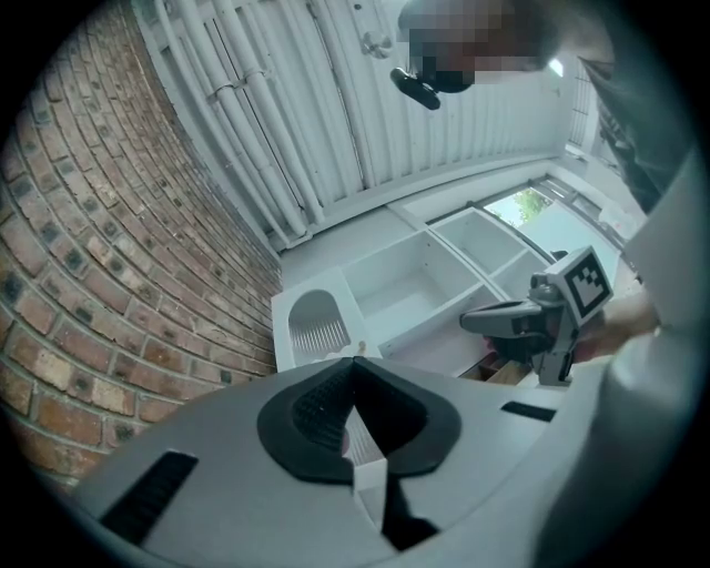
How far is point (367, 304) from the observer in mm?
792

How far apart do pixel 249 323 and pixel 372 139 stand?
1576mm

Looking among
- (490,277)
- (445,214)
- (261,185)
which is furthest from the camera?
(445,214)

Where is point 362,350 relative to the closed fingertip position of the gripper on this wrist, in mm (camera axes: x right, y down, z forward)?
(14, 133, 311)

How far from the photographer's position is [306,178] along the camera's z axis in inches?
34.57

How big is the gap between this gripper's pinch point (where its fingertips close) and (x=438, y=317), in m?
0.46

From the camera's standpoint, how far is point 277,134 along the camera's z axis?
644 mm

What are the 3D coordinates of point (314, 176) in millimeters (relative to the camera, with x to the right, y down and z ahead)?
(-320, -839, 1216)

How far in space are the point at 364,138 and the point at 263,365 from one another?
5.397 ft

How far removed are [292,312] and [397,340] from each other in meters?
0.37

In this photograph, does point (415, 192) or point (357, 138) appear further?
point (415, 192)

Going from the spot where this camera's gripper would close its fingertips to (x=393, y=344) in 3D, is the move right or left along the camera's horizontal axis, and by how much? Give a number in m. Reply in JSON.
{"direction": "right", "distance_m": 0.112}

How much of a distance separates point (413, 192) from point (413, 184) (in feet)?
0.26

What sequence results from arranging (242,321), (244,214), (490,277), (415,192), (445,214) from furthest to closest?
(445,214) > (415,192) > (244,214) > (242,321) > (490,277)

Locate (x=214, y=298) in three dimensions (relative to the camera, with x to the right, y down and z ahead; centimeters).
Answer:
(-45.8, 6.3, 45.5)

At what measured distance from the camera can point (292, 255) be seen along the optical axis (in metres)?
1.34

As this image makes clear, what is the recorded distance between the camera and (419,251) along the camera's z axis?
0.73 meters

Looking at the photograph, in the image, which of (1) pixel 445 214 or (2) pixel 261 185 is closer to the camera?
(2) pixel 261 185

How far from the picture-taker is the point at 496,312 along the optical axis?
15.9cm

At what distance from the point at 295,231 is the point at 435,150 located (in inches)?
65.56

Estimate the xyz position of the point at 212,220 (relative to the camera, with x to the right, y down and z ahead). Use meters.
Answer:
(-0.616, -0.260, 0.578)

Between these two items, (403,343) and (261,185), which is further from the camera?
(261,185)

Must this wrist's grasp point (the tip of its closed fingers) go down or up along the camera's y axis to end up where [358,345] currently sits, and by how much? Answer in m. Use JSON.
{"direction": "down", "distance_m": 0.123}

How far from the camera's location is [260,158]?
68.8cm

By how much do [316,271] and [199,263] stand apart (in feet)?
2.56

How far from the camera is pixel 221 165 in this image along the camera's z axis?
2.232 feet

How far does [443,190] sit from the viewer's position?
143.6cm
